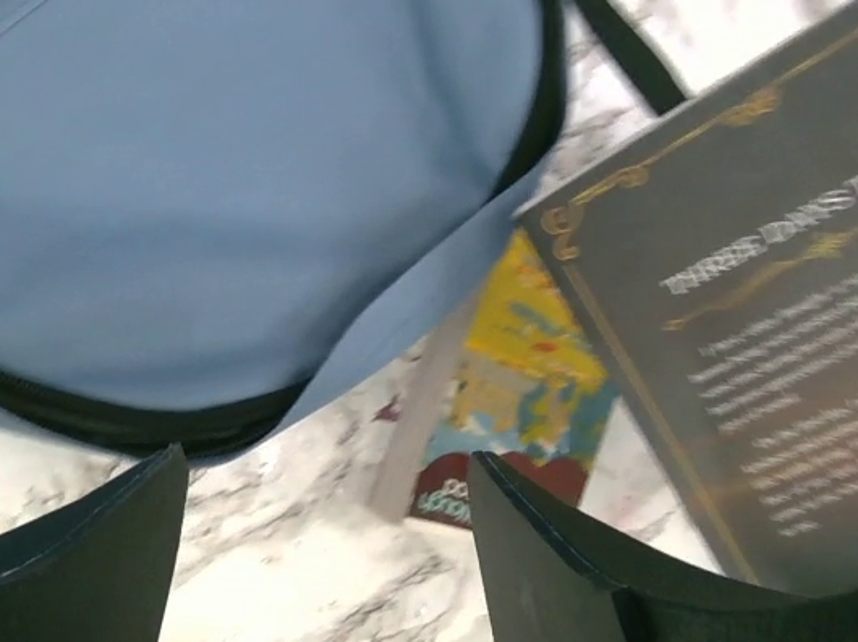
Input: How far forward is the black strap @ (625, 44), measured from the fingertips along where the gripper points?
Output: Around 12.4 in forward.
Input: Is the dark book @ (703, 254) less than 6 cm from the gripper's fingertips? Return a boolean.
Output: False
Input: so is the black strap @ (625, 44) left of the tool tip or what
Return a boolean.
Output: False
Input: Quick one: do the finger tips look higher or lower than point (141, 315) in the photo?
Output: In the photo, the finger tips appear lower than point (141, 315).
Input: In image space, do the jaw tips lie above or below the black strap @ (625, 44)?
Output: The jaw tips appear below the black strap @ (625, 44) in the image.
